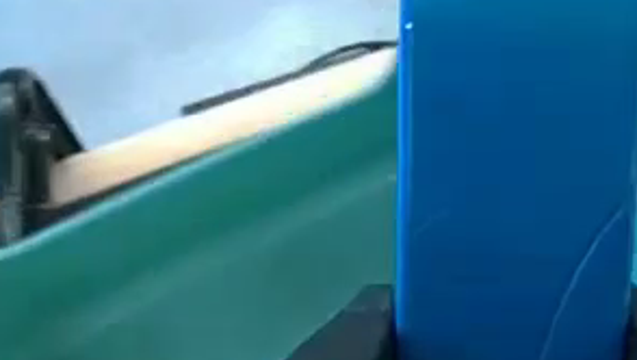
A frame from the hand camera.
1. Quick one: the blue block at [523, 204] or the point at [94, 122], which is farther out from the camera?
The point at [94, 122]
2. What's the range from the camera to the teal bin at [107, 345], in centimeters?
24.9 cm
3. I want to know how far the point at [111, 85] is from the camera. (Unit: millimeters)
1258 mm
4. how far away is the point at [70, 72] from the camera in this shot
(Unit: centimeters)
126.7 cm
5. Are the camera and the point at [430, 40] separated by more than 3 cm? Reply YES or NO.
YES
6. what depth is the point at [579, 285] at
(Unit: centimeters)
8.0 cm
